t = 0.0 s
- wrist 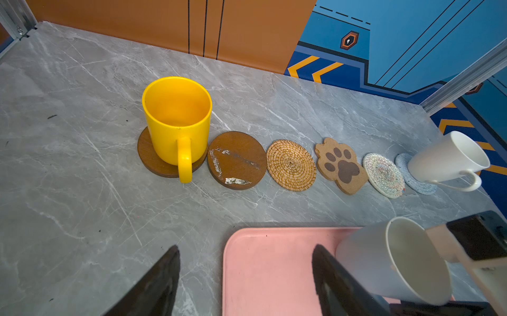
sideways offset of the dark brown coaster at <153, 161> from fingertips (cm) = 14.2 to the left
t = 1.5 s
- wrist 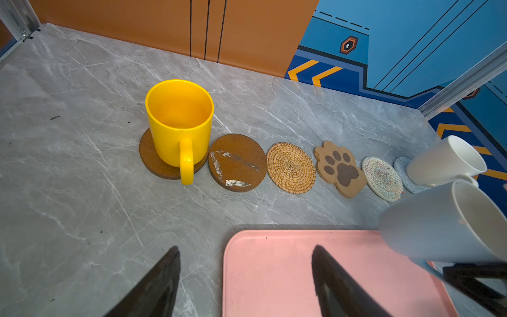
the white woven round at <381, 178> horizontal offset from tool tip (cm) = 31.3 to the right
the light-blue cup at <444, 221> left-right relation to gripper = right
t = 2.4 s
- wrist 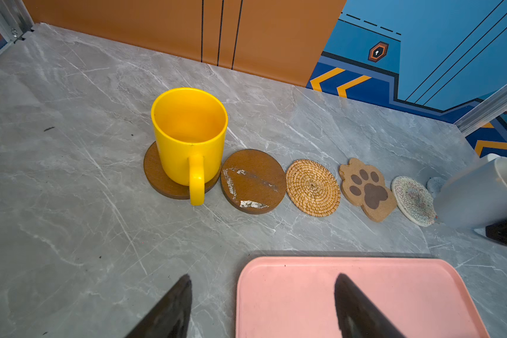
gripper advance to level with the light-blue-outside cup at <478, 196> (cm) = 18.3
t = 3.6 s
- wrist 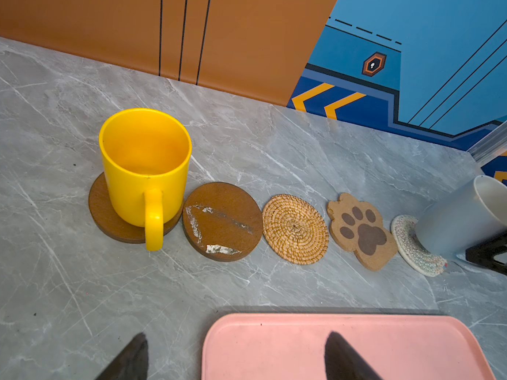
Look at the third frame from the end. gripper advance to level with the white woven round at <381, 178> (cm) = 27.6
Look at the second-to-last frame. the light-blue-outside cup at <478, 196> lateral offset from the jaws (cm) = 32.2 to the right
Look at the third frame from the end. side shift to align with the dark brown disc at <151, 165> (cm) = 14.3 to the left
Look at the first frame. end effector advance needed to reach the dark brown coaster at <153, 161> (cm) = 18.2
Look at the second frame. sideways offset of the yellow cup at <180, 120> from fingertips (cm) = 10.5 to the left
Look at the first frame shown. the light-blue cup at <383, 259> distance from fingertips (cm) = 19.5
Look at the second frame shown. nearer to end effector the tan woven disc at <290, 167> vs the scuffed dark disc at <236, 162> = scuffed dark disc
